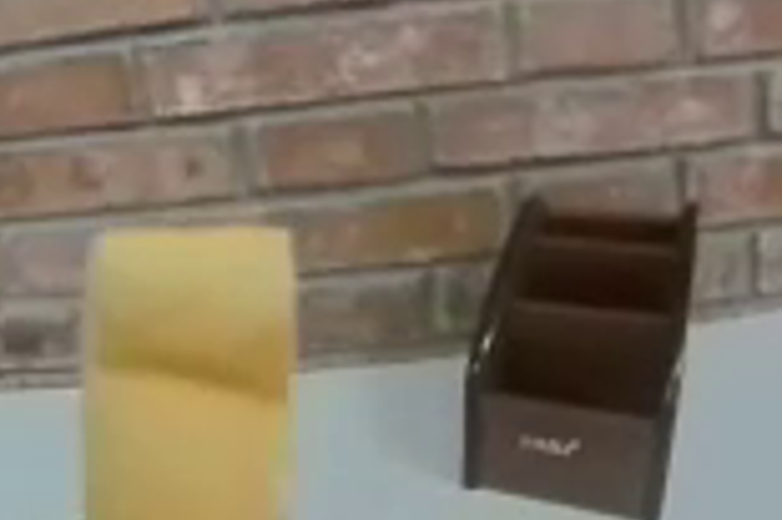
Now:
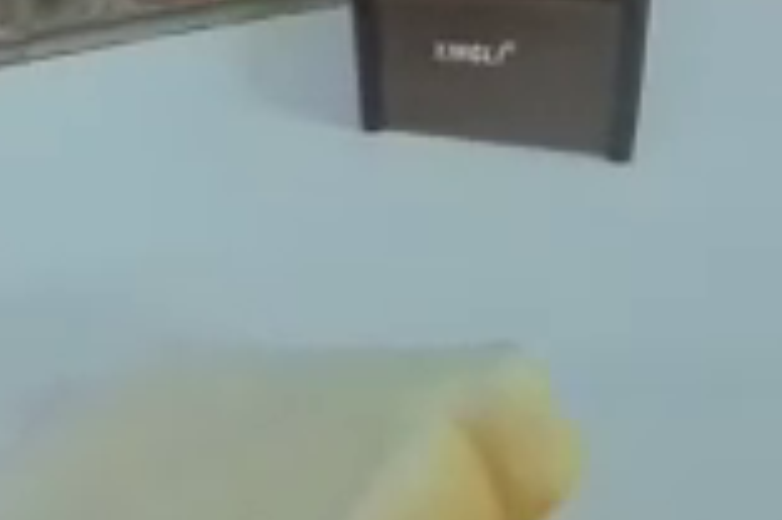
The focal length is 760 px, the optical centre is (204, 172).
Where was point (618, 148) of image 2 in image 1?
[650, 514]
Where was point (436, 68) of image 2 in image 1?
[521, 453]
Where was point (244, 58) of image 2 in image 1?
[364, 404]
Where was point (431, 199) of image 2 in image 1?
out of view
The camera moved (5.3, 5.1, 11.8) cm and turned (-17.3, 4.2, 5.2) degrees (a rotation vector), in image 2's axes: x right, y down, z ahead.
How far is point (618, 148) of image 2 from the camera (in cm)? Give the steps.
Match in image 1: (650, 514)
Lens distortion: too large to triangulate
Depth ~ 25.2 cm
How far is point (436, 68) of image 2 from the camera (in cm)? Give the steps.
Match in image 1: (521, 453)
Lens distortion: too large to triangulate
Depth ~ 27.0 cm
